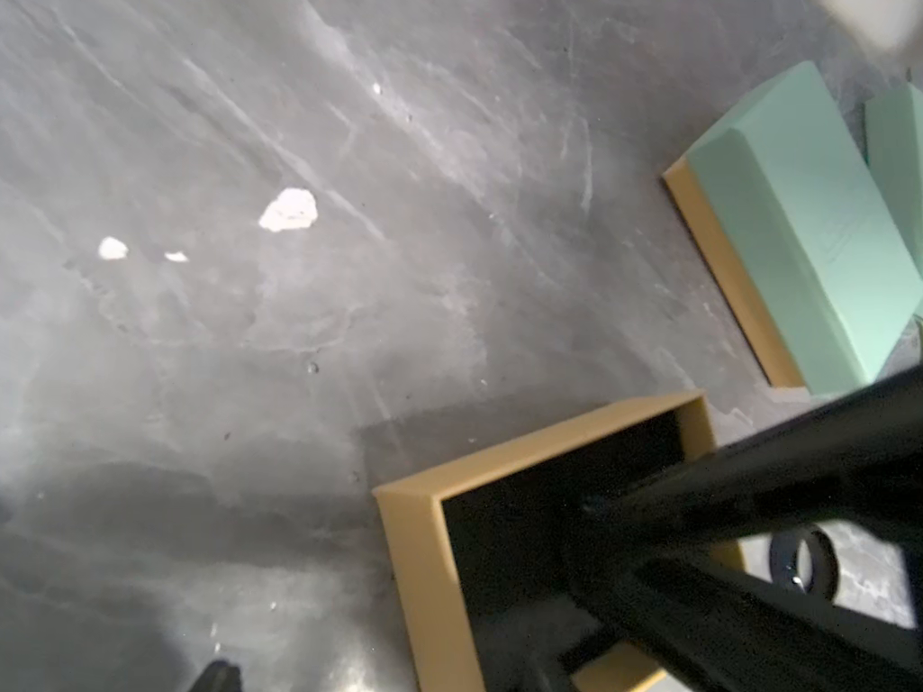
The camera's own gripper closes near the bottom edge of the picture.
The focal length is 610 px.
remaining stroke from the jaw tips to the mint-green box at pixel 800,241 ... 97 mm
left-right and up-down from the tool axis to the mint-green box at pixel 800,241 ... Right 112 mm / up 37 mm
